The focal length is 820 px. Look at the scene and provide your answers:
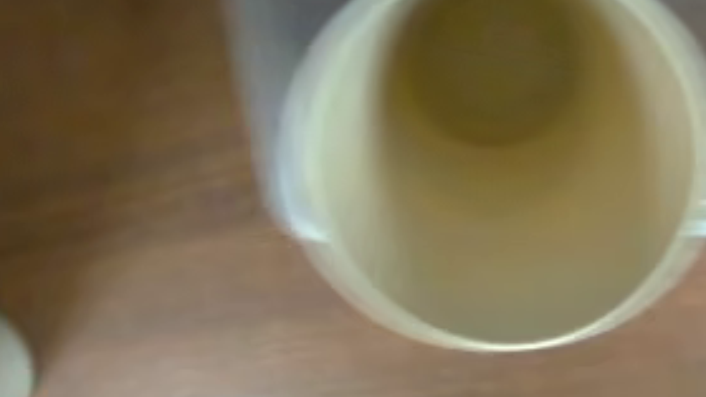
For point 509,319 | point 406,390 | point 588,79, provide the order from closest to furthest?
point 509,319 < point 588,79 < point 406,390

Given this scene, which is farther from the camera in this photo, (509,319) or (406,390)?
(406,390)

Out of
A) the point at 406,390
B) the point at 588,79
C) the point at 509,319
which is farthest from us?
the point at 406,390

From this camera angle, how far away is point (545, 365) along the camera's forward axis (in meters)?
0.37

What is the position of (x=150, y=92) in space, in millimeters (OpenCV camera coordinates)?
(-91, -49, 380)

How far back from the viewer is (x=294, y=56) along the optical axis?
1.183ft

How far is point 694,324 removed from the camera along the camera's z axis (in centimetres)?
34.7

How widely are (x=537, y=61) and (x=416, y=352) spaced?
0.472 feet

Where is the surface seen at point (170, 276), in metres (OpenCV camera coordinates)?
(-0.086, 0.037, 0.400)

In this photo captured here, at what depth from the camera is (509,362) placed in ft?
1.22

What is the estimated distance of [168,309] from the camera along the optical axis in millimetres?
404

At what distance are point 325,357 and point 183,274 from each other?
0.256 ft

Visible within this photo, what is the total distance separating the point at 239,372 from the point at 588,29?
0.748 ft

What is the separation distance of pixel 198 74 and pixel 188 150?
0.116 ft

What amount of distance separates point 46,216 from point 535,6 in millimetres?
250

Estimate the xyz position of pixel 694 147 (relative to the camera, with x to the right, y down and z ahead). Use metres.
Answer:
(0.075, -0.011, 0.173)

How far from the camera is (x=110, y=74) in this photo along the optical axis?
383 mm

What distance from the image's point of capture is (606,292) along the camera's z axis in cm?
18.9

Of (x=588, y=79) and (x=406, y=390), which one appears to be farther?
(x=406, y=390)

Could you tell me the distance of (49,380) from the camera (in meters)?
0.43

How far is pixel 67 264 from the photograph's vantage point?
411mm

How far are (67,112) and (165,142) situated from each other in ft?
0.16
